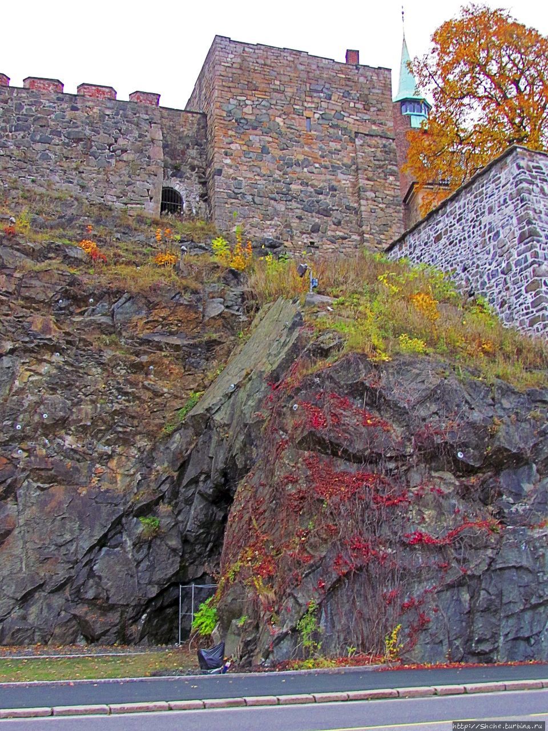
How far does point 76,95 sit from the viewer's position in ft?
63.1

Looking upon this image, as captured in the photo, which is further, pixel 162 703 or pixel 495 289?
pixel 495 289

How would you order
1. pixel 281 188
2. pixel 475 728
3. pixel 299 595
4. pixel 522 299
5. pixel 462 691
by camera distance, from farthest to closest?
pixel 281 188 → pixel 522 299 → pixel 299 595 → pixel 462 691 → pixel 475 728

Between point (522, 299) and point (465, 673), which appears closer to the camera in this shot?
point (465, 673)

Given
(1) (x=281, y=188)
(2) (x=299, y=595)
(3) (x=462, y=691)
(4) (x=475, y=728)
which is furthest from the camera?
(1) (x=281, y=188)

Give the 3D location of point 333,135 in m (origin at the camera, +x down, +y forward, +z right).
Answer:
(-6.45, 21.14, 1.67)

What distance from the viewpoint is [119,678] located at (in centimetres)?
838

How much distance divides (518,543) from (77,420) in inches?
305

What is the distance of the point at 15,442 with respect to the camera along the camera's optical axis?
12984 millimetres

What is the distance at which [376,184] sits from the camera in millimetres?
21016

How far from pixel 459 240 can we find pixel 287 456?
750cm

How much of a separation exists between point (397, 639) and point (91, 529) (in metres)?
5.62

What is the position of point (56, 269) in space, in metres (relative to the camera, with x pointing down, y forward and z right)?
(-1.91, 15.08, -4.36)

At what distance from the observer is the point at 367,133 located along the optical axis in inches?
848

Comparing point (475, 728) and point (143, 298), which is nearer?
point (475, 728)

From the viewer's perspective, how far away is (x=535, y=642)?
930 centimetres

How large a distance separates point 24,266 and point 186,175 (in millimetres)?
6465

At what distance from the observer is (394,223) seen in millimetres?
20859

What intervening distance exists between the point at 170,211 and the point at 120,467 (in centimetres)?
883

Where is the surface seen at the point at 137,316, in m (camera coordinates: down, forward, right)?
(-0.97, 14.99, -2.71)

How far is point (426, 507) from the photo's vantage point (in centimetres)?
996

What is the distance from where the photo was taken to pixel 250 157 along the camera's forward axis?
20016mm

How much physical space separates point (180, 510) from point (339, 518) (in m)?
3.84
